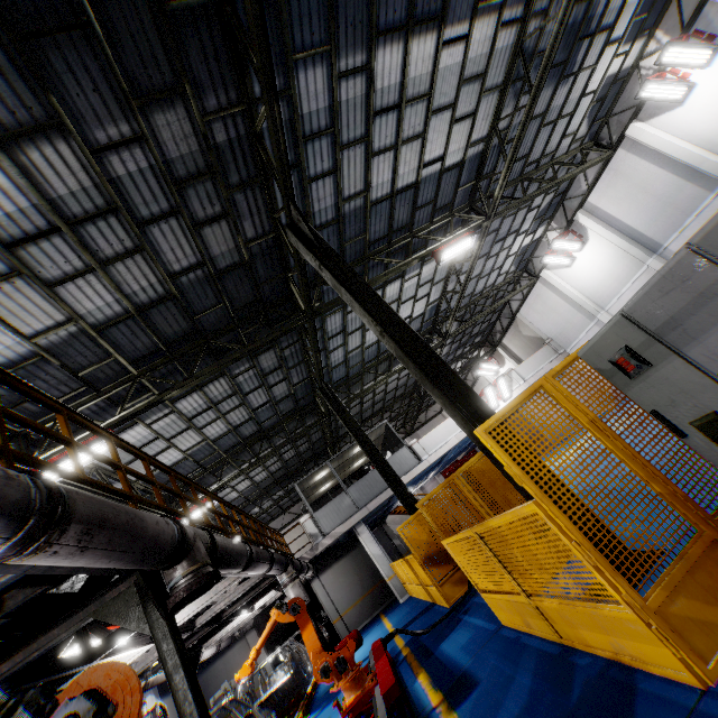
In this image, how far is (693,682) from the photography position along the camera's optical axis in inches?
99.7

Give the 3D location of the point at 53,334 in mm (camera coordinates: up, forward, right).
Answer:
(504, 7504, -6390)

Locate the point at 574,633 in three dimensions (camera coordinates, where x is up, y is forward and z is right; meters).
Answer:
(-2.91, 3.81, 2.29)

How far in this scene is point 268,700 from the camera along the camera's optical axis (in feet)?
39.1

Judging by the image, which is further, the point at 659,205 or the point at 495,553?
the point at 659,205

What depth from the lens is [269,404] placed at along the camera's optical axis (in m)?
15.2

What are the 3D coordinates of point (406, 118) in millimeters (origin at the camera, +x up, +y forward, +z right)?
(6028, 8992, 1194)

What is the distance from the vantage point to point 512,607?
5.10 metres

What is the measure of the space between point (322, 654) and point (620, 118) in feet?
67.6

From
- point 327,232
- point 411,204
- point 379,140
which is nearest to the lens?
point 379,140

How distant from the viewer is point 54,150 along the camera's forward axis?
550cm

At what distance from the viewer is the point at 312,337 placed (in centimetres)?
1129

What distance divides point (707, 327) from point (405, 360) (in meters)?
3.95

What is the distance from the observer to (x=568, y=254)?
19.3 meters

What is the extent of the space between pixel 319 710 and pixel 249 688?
3.43 metres

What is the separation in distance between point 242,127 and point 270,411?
1118 centimetres

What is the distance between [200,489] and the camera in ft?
26.8

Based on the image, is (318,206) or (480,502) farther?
(318,206)

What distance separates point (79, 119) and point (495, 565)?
8.82 meters

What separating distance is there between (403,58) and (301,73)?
2.56m

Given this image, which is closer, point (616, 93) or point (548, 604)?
point (548, 604)

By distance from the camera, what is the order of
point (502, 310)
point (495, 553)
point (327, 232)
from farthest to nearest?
point (502, 310), point (327, 232), point (495, 553)

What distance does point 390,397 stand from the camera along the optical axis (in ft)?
81.2
